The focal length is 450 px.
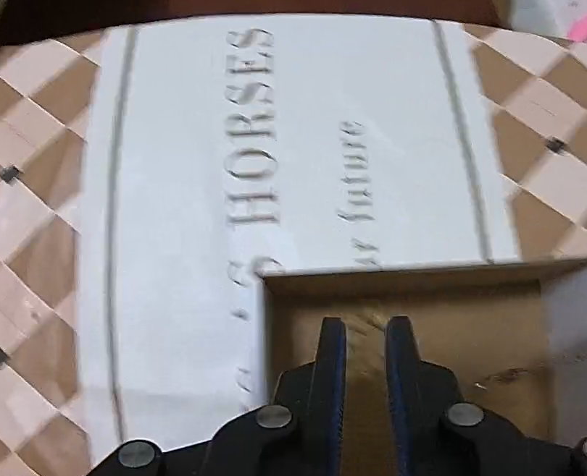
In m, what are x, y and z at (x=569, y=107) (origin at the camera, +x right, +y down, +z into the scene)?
(0.209, -0.100, 0.282)

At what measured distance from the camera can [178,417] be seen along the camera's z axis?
0.228m

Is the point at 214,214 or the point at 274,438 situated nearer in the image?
the point at 274,438

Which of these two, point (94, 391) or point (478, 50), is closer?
point (94, 391)

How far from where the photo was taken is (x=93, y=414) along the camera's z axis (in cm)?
22.6

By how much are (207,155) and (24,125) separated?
0.144 m

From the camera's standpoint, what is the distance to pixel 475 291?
0.805 ft

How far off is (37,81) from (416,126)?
0.905 ft

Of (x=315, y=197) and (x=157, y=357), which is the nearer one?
(x=157, y=357)

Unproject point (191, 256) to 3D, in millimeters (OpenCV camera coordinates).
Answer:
(-58, 11, 250)

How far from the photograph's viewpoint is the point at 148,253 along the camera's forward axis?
25.0cm

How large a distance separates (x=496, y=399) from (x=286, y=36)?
0.897ft

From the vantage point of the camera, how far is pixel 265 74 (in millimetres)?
279

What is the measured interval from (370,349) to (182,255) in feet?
0.387

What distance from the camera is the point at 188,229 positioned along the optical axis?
25.4 centimetres

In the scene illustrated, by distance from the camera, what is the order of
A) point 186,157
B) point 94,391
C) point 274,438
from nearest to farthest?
1. point 274,438
2. point 94,391
3. point 186,157

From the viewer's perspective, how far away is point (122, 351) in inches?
9.28

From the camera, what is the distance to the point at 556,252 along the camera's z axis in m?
0.254

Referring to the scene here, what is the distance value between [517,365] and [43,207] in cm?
31.0

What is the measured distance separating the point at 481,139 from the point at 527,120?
0.045 meters

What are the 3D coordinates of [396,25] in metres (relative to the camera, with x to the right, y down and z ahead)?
(0.072, -0.156, 0.293)

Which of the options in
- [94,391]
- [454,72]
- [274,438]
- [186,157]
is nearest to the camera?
[274,438]

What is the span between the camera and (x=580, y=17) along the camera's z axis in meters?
0.610
